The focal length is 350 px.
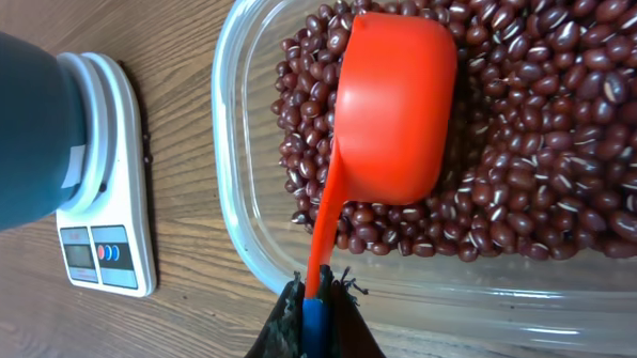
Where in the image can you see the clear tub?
[237,198]

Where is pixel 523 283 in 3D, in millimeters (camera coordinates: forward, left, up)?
(139, -83, -43)

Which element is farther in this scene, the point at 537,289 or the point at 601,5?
the point at 537,289

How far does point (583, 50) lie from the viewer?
9.4 centimetres

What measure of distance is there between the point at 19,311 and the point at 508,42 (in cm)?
68.8

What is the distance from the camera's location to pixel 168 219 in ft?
0.94

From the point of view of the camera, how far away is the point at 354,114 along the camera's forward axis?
9.4 centimetres

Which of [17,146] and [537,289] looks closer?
[537,289]

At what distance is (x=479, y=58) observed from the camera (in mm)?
108

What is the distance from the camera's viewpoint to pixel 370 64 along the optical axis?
0.09 metres

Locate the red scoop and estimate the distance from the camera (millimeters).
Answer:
[398, 106], 91 millimeters

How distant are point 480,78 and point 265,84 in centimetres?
14.2

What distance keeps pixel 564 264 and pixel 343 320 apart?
0.354 feet

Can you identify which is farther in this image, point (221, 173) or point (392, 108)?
point (221, 173)

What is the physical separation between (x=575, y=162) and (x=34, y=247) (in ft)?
1.98

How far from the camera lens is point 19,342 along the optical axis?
20.51 inches

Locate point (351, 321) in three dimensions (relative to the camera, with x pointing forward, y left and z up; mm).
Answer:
(70, -7, -28)

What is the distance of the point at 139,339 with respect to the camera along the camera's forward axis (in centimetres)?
31.9

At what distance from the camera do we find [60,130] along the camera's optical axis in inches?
9.95
